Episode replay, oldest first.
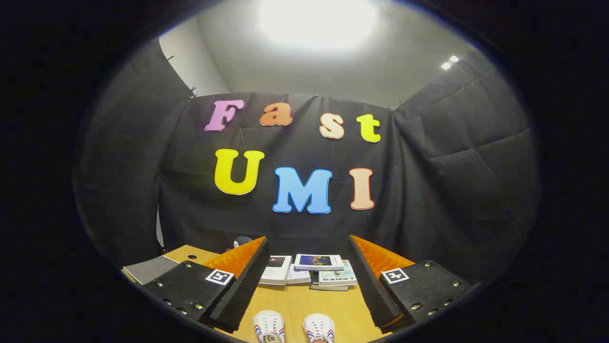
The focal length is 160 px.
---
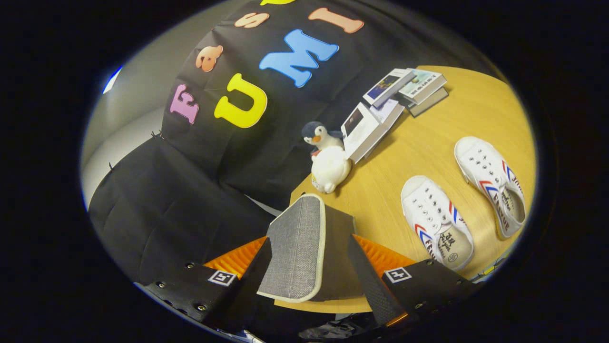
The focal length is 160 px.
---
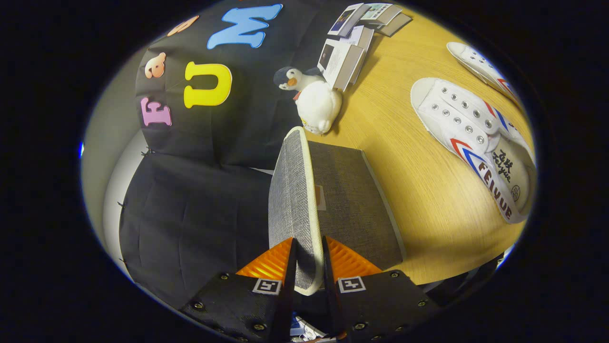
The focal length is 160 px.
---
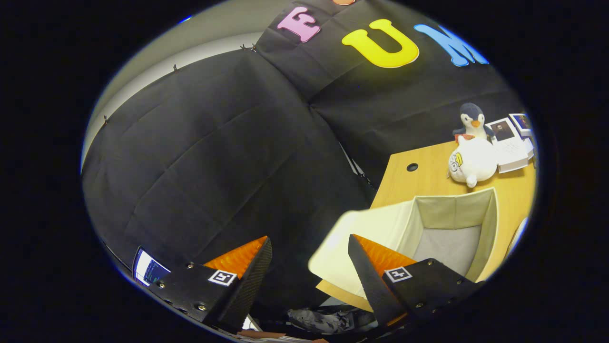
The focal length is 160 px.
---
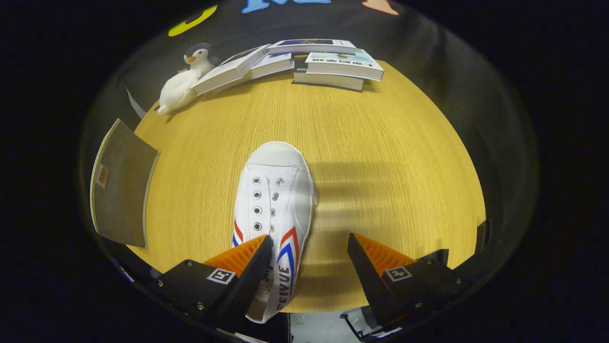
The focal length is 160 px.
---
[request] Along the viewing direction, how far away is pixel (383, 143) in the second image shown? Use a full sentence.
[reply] Pixel (383, 143) in the second image shown is at a depth of 46.3 centimeters.
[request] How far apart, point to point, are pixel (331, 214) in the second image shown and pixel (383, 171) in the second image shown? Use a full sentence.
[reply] The distance of pixel (331, 214) in the second image shown from pixel (383, 171) in the second image shown is about 21.9 centimeters.
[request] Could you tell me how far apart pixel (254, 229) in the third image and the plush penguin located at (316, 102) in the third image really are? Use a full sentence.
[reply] Measured point to point, pixel (254, 229) in the third image and the plush penguin located at (316, 102) in the third image are 79.9 centimeters apart.
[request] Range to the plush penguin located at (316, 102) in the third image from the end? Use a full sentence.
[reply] The camera is separated from the plush penguin located at (316, 102) in the third image from the end by 38.9 centimeters.
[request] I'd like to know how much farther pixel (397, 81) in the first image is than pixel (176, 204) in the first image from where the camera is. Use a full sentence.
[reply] From the viewpoint, pixel (397, 81) in the first image is farther than pixel (176, 204) in the first image by approximately 71.1 centimeters.
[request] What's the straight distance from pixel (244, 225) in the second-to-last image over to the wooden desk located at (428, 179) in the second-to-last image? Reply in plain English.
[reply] Straight-line distance, pixel (244, 225) in the second-to-last image to the wooden desk located at (428, 179) in the second-to-last image: 76.0 centimeters.
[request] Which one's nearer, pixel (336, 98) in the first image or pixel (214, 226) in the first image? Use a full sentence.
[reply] Between pixel (336, 98) in the first image and pixel (214, 226) in the first image, the one that comes first in depth is pixel (214, 226) in the first image.
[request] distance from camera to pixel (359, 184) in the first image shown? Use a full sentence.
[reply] Seen from the camera, pixel (359, 184) in the first image shown lies at a depth of 96.7 centimeters.
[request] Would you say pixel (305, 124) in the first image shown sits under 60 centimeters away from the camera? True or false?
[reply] False
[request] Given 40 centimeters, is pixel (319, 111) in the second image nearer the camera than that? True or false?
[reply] False
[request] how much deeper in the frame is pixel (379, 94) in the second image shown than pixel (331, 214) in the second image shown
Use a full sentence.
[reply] Pixel (379, 94) in the second image shown sits deeper in the scene than pixel (331, 214) in the second image shown, by 12.1 centimeters.
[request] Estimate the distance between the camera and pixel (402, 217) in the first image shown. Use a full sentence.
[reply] Pixel (402, 217) in the first image shown sits 87.7 centimeters from the camera.
